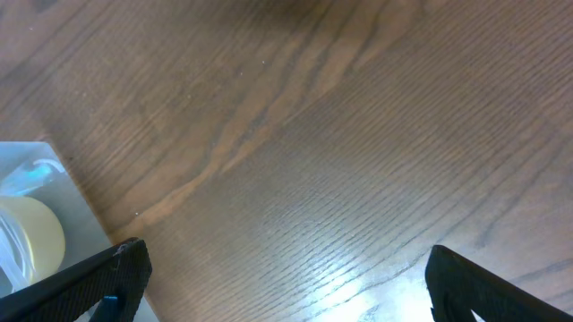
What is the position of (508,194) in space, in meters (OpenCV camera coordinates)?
(0.179, 0.028, 0.230)

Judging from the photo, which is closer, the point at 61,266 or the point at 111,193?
the point at 111,193

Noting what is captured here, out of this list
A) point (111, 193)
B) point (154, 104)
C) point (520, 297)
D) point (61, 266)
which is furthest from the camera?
point (61, 266)

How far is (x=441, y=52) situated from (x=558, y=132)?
4.16 inches

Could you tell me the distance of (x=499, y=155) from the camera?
22.8 centimetres

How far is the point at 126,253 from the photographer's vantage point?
0.088 metres

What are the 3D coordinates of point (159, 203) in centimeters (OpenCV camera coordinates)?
(-12.6, 4.4, 29.5)

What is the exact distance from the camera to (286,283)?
0.278 m

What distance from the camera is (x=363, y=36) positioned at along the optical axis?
238 mm

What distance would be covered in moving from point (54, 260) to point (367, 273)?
1.050 ft

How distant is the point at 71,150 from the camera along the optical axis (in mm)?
309

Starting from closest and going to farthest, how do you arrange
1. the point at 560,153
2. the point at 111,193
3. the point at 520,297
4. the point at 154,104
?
1. the point at 520,297
2. the point at 560,153
3. the point at 154,104
4. the point at 111,193

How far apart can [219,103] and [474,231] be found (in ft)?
0.806

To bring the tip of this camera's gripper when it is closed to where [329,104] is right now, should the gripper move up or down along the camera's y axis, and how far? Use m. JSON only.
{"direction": "up", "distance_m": 0.083}

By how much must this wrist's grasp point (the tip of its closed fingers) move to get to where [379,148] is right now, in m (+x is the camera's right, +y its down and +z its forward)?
(0.081, -0.045, 0.151)

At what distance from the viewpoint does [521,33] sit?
0.215 m

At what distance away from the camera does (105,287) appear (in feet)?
0.253

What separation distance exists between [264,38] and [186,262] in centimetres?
23.1

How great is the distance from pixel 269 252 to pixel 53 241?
230 millimetres

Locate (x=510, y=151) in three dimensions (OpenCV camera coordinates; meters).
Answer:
(0.178, -0.006, 0.226)

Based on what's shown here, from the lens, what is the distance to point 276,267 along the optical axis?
278mm

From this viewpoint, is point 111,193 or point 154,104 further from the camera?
point 111,193

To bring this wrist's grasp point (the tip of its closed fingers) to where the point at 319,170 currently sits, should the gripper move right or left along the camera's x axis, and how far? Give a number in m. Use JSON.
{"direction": "right", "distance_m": 0.031}

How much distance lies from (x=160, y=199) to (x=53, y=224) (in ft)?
0.421

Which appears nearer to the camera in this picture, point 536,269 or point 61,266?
point 536,269

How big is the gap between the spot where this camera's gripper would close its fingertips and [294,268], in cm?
19.2

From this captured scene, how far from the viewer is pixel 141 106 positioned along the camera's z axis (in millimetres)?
286
